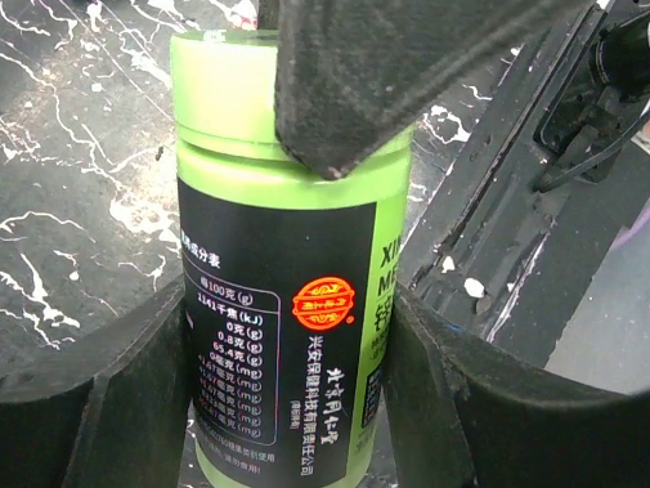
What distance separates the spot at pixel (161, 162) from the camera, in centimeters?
36.0 cm
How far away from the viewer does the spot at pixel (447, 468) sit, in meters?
0.081 m
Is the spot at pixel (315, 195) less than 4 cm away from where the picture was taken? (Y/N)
N
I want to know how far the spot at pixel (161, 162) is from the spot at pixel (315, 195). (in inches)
11.8 in
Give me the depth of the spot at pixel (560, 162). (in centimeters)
41.6 cm
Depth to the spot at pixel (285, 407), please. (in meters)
0.108 m
